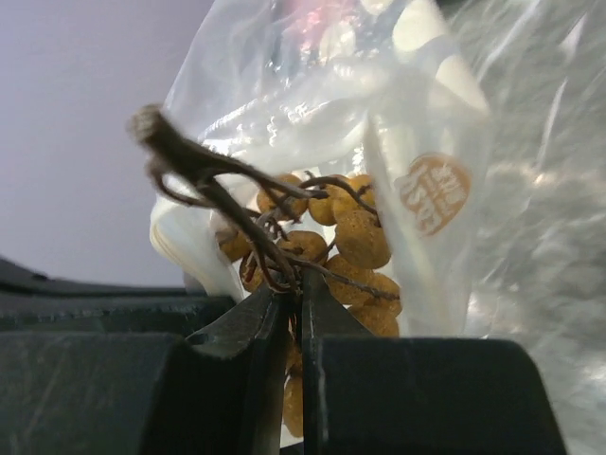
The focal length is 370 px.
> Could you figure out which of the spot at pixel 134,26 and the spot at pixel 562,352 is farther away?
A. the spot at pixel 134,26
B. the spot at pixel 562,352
A. the spot at pixel 134,26
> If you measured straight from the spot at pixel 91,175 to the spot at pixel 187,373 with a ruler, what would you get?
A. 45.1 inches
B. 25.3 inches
B. 25.3 inches
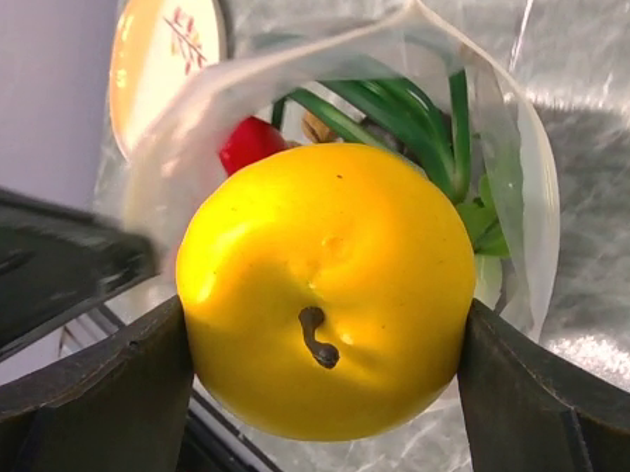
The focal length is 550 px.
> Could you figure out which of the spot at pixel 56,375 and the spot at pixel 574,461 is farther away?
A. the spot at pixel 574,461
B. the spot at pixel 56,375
B. the spot at pixel 56,375
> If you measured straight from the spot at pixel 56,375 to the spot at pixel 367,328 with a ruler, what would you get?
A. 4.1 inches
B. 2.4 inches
B. 2.4 inches
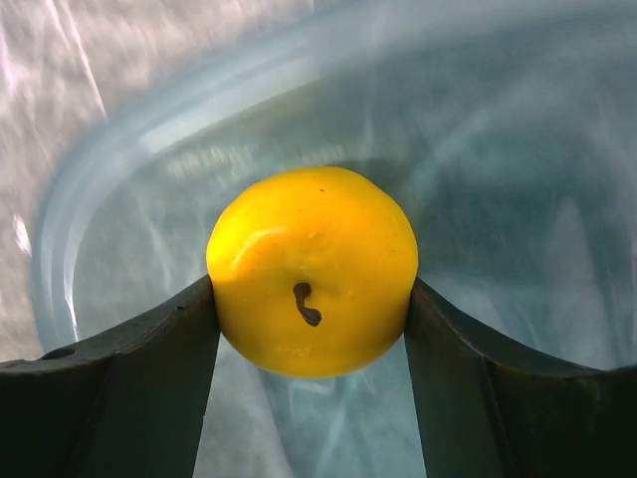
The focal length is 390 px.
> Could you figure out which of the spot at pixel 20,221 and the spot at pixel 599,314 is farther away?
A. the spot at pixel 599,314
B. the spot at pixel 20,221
B. the spot at pixel 20,221
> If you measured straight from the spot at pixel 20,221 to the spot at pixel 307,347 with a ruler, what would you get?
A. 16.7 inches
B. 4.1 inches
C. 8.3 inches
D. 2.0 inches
C. 8.3 inches
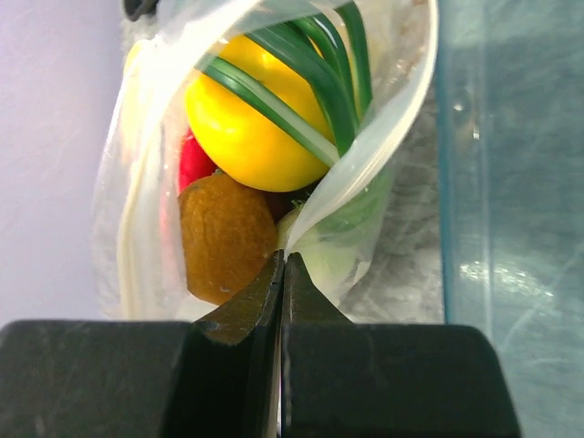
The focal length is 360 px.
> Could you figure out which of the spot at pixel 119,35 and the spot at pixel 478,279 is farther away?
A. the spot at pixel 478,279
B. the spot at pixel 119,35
B. the spot at pixel 119,35
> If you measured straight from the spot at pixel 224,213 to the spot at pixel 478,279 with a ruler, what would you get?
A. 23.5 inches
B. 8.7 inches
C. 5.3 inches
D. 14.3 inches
C. 5.3 inches
